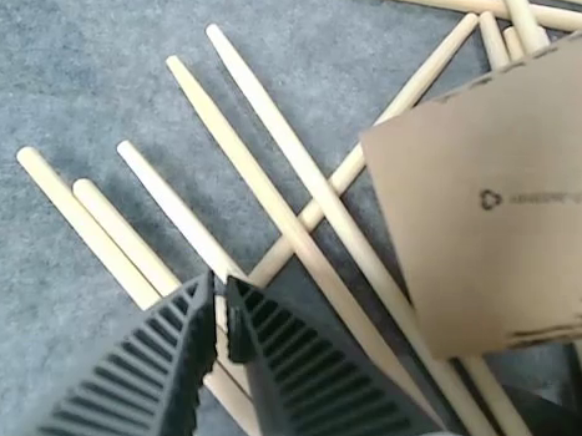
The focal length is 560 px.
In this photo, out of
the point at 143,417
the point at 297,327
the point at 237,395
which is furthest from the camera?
the point at 237,395

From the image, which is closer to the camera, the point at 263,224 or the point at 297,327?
the point at 297,327

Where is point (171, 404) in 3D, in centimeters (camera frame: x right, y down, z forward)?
(-1.9, 2.9, 8.8)

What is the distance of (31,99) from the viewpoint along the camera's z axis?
150mm

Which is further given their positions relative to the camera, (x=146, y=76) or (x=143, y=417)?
(x=146, y=76)

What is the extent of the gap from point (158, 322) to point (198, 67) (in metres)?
0.076

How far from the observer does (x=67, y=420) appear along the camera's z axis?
0.082 m

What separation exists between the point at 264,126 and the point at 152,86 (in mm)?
33

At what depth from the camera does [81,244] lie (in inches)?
5.68

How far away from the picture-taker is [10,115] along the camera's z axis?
0.488ft

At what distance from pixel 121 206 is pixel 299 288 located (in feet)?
0.168

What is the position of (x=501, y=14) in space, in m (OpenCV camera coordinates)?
(0.057, -0.056, 0.156)

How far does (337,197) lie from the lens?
0.475ft

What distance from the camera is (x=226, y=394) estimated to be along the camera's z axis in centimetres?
13.8

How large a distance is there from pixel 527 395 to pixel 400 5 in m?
0.107

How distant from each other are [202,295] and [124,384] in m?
0.029

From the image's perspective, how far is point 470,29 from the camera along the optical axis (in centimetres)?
15.3

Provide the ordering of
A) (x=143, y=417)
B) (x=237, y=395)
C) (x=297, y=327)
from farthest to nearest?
(x=237, y=395) > (x=297, y=327) > (x=143, y=417)

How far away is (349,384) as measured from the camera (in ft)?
0.305

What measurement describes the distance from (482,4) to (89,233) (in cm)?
12.1

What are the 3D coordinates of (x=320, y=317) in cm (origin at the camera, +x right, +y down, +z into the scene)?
(0.7, 2.5, 14.4)

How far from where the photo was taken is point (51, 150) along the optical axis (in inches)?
5.81
